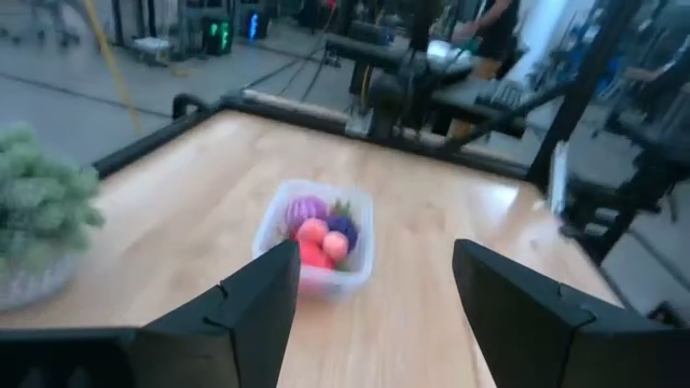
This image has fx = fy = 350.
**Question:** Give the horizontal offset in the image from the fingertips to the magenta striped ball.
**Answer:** 6.0 centimeters left

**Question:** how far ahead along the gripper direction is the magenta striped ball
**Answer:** Roughly 29.9 centimeters

